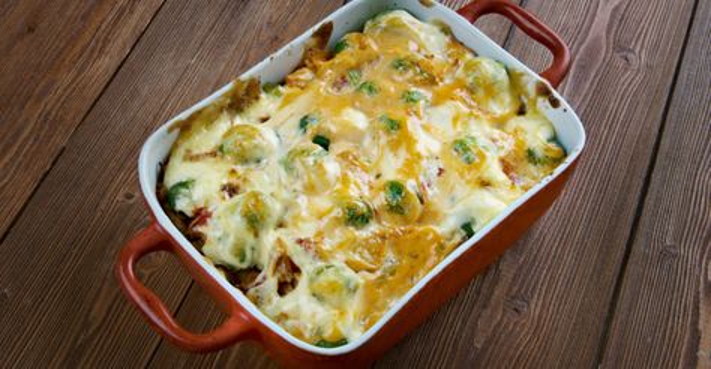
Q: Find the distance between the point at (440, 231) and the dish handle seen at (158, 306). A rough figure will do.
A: 171 millimetres
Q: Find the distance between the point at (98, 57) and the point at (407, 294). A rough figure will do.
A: 363 millimetres
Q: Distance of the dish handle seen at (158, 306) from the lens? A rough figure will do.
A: 736 millimetres
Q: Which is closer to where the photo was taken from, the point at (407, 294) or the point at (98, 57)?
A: the point at (407, 294)
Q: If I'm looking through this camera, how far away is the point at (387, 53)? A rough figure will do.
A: 846 millimetres
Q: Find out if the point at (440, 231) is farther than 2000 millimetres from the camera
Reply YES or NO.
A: NO
